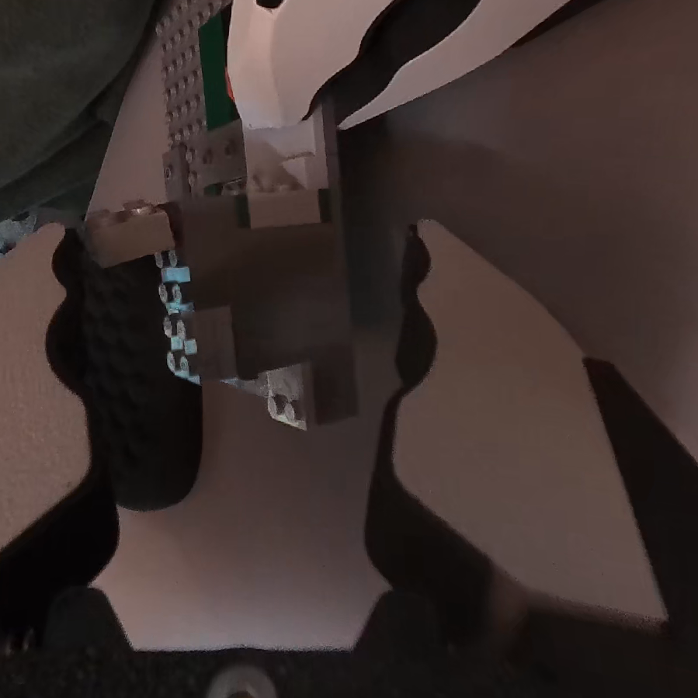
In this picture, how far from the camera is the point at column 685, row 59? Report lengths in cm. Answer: 14.0 centimeters
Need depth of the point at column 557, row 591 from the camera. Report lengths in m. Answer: 0.069 meters
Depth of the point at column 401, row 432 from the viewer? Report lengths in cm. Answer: 8.2 centimeters
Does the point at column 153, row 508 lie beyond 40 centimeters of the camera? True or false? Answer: false
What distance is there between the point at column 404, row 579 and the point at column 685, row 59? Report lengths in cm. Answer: 12.4 centimeters
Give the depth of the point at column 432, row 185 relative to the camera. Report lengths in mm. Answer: 181 millimeters
